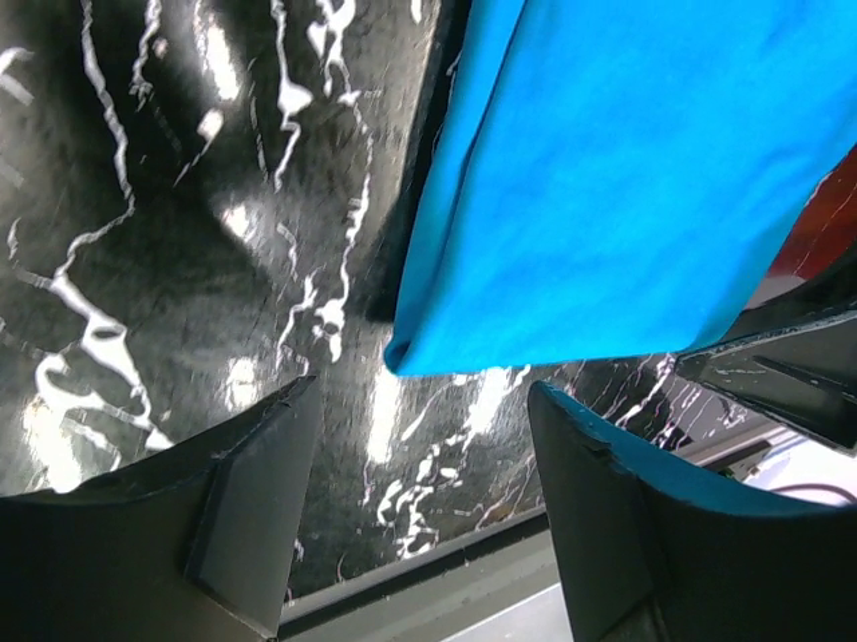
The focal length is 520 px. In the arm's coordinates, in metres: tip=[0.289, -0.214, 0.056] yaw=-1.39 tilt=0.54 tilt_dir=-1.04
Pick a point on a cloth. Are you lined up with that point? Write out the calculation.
Cloth: at (635, 150)
Going straight down, the gripper lands at: (358, 306)
Offset right in the image ≈ 0.094 m
Offset up in the image ≈ 0.046 m
Image right, in the arm's axes = (cos(yaw), sin(yaw)) = (cos(-1.39), sin(-1.39)) = (0.180, -0.984)
Image up, in the arm's axes = (-sin(yaw), cos(yaw)) = (0.984, 0.180)
Move = offset right × image right + offset up × image up = 0.094 × (0.180, -0.984) + 0.046 × (0.984, 0.180) = (0.062, -0.084) m
New position = tip + move = (0.289, -0.214) + (0.062, -0.084) = (0.351, -0.298) m
Length of the move = √(0.062² + (-0.084)²) = 0.104 m
Lined up (within 0.02 m)? 0.104 ≥ 0.02, so no
